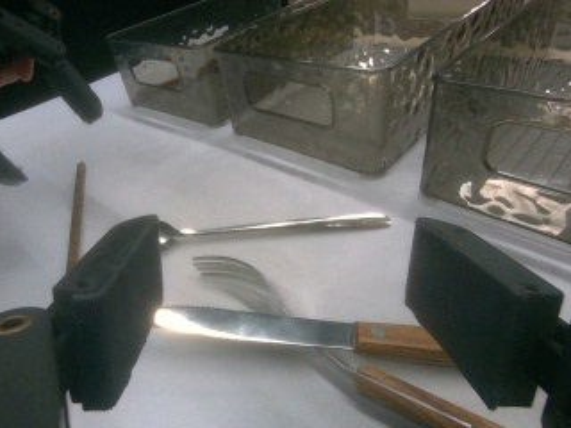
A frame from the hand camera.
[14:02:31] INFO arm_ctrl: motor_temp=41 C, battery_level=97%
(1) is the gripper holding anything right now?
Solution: it doesn't seem to be gripping anything, its jaws are wide open.
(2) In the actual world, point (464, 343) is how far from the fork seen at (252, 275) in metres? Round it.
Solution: 0.14
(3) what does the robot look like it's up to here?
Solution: it looks like it's picking up cutlery, maybe to sort it into the clear bins.
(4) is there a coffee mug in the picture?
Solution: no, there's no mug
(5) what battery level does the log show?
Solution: 97%
